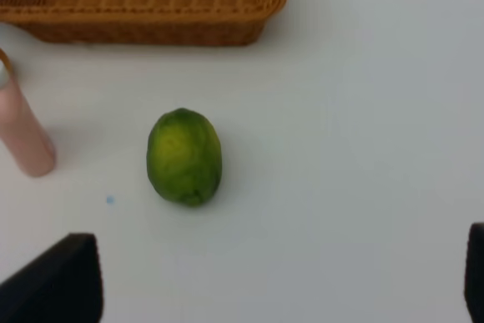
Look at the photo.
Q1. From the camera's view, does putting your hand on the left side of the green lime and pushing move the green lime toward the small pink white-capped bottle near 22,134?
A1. No

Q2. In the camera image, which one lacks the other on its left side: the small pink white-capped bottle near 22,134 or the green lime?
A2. The small pink white-capped bottle

